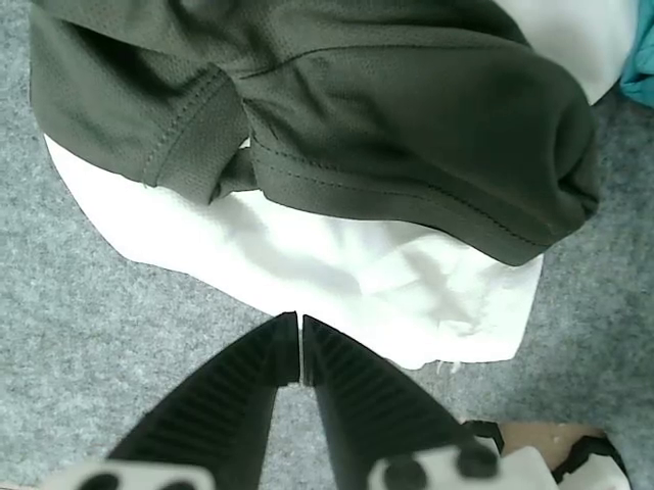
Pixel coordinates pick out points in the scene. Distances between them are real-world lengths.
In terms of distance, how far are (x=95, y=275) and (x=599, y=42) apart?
0.224 meters

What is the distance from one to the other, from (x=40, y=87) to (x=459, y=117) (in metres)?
0.127

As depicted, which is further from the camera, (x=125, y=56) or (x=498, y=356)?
(x=498, y=356)

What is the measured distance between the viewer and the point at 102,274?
0.212m

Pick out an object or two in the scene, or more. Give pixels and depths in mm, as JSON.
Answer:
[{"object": "white shirt", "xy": [338, 275], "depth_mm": 165}, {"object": "dark olive shirt", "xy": [357, 111], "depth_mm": 150}]

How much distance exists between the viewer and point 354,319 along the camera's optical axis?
0.529ft

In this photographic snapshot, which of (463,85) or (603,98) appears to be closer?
(463,85)

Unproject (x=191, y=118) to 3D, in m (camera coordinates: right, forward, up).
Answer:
(-0.040, 0.138, 0.038)

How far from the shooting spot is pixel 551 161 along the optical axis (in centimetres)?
12.3

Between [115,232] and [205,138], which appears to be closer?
[205,138]

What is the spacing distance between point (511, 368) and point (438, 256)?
72 mm

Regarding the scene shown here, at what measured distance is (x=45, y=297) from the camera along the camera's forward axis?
8.56 inches

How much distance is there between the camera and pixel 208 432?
0.088 metres

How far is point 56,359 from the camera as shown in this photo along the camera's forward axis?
22.6cm

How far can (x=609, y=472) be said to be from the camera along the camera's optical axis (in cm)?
21.1

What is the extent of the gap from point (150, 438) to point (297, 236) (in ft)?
0.300

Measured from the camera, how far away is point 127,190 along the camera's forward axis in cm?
15.3

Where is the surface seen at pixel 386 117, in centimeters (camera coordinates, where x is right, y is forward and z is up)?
(1.9, 14.2, 3.9)
